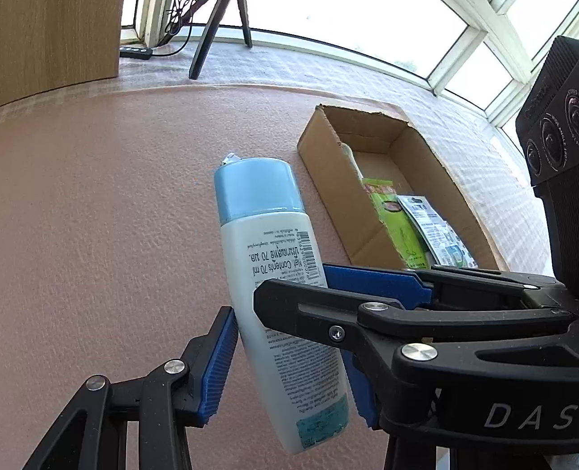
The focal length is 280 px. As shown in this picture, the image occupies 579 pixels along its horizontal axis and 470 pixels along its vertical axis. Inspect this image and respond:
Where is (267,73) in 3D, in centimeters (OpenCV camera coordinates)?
(-3.7, -27.6, 41.4)

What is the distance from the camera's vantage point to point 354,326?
0.076 metres

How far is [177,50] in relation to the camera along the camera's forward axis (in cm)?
35.9

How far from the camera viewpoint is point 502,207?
1.838 ft

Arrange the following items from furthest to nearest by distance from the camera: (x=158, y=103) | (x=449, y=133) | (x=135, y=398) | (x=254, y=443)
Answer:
(x=449, y=133), (x=158, y=103), (x=254, y=443), (x=135, y=398)

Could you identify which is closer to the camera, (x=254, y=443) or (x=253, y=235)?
(x=253, y=235)

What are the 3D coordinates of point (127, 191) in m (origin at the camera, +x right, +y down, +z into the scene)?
(-0.145, -0.040, 0.216)

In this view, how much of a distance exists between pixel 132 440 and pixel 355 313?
174mm

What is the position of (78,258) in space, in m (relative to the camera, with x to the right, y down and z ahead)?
(-0.166, 0.017, 0.171)

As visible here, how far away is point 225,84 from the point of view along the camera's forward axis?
34.6 centimetres

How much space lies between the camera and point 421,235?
283 mm

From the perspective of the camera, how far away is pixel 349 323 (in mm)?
78

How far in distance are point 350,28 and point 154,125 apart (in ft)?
1.909

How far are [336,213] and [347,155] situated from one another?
0.060 meters

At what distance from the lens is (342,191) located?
25.9cm

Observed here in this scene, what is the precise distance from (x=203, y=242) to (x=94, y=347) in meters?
0.122

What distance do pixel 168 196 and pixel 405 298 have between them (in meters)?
0.207

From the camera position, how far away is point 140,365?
0.155 metres

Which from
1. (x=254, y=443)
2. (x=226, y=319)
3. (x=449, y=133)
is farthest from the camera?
(x=449, y=133)

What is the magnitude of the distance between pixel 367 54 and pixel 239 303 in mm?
796

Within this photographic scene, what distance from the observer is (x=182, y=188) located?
0.783 feet

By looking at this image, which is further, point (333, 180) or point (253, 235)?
point (333, 180)
